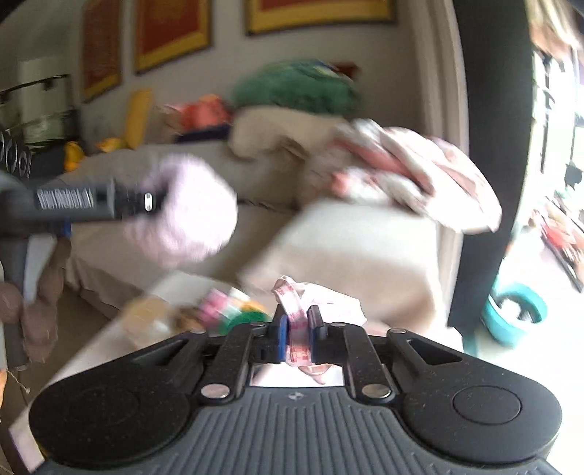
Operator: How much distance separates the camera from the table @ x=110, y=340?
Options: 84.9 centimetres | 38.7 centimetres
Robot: 38.7 centimetres
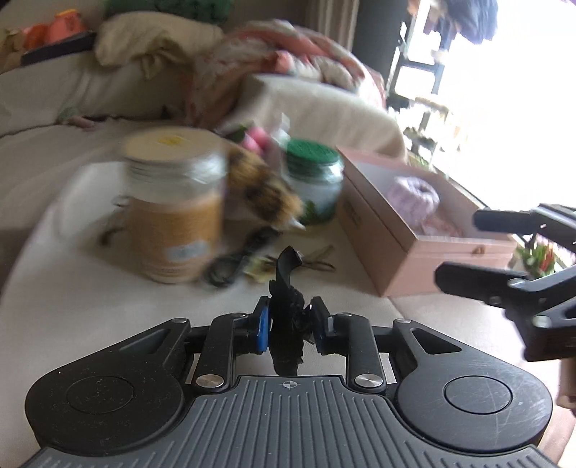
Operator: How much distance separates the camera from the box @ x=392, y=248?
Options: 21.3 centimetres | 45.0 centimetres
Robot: 21.3 centimetres
